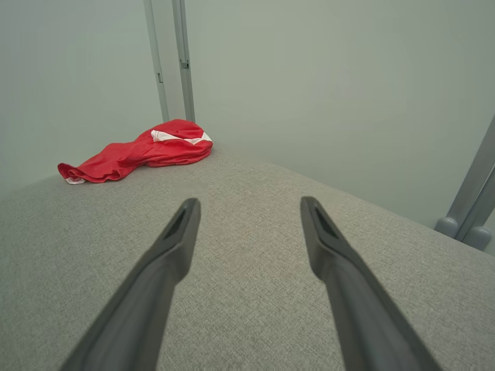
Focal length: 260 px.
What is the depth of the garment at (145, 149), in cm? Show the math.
Actual size ≈ 25.9 cm
Endpoints: (58, 169), (207, 136)
Apparent size = √((207 - 58)² + (169 - 136)²) = 153 px
Distance = focal length × actual size / apparent size = 260 × 25.9 / 153 = 44.0 cm
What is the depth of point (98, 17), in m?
0.66
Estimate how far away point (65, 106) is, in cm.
66.2
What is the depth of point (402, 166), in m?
0.55
